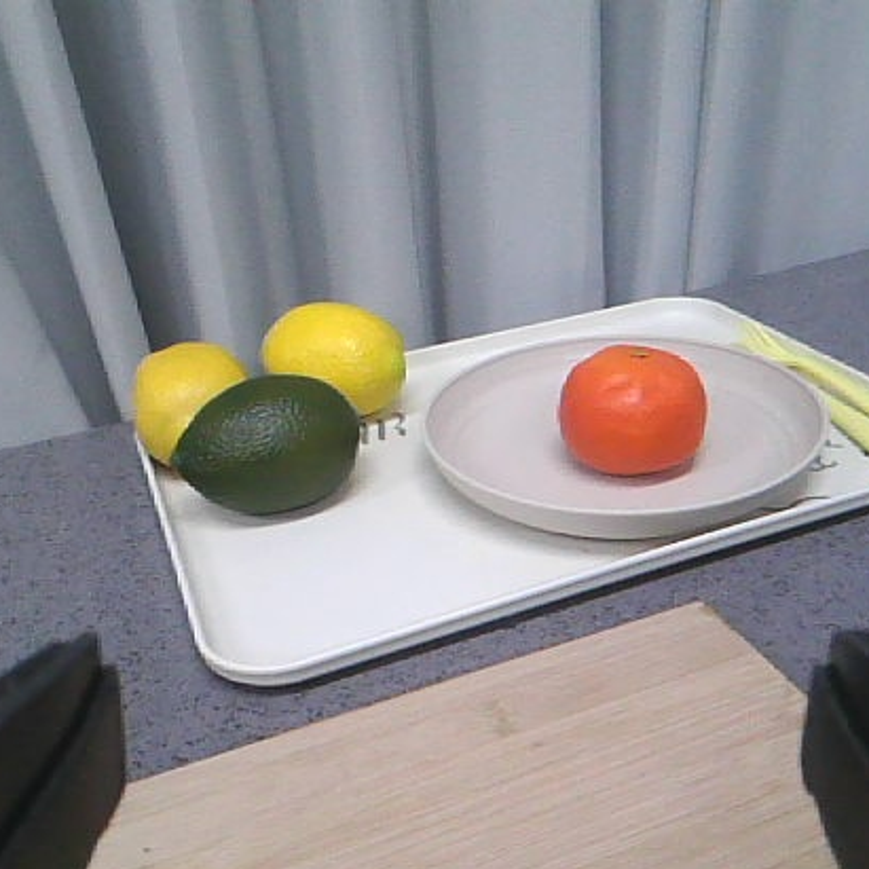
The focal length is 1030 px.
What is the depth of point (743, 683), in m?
0.356
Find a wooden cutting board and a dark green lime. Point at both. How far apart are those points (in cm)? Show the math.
Wooden cutting board: at (574, 825), depth ≈ 30.8 cm
Dark green lime: at (273, 445), depth ≈ 46.4 cm
Gap across the image ≈ 16.4 cm
Depth gap = 46.4 - 30.8 = 15.6 cm
Straight-line distance = sqrt(gap across the image^2 + depth gap^2) = sqrt(16.4^2 + 15.6^2) = 22.6 cm
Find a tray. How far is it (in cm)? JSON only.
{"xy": [396, 565], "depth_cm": 45.6}
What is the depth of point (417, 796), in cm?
32.2
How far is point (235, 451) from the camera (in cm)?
46.3
